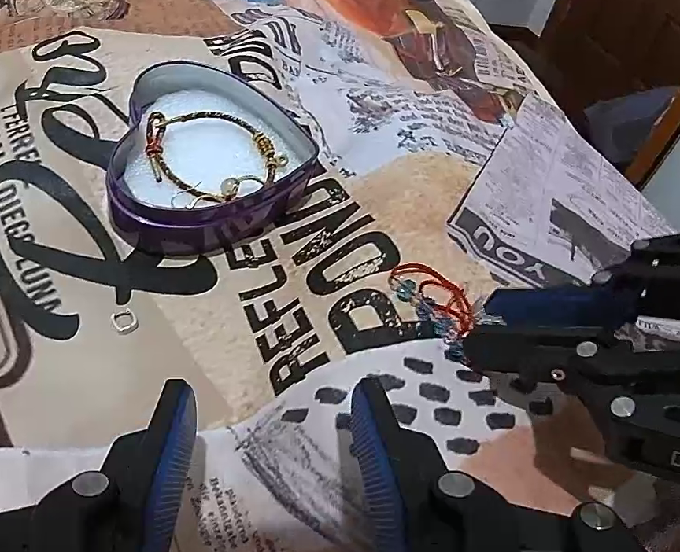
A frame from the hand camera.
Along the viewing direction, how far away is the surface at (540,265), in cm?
23.5 cm or so.

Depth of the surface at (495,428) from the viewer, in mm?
157 mm from the camera.

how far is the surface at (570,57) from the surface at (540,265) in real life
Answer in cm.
About 210.5 cm.

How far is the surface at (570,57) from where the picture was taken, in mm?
The surface at (570,57) sits about 1843 mm away.

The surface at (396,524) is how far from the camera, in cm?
It's 7.6 cm away.

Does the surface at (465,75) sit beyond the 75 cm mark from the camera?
no

